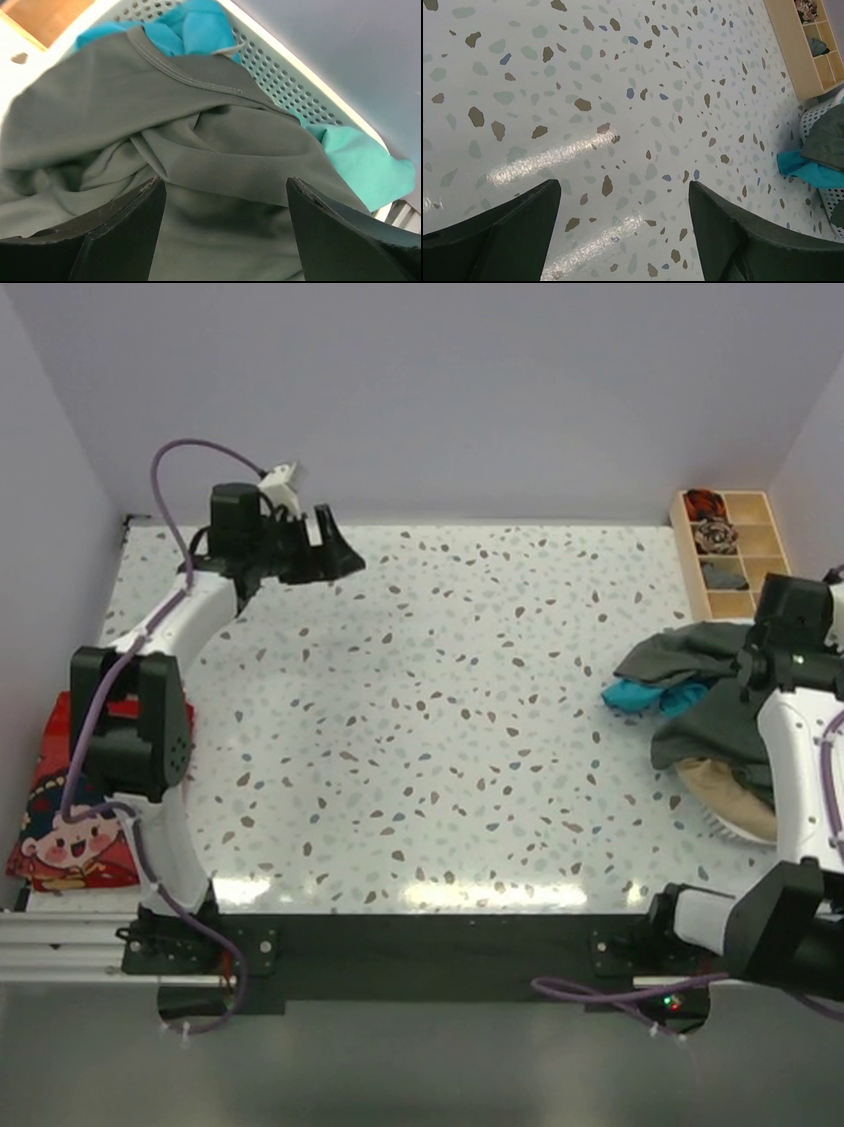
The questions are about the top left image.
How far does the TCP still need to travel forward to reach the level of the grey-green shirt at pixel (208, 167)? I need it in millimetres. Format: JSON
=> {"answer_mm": 29}
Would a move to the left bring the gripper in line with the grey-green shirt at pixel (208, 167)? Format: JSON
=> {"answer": true}
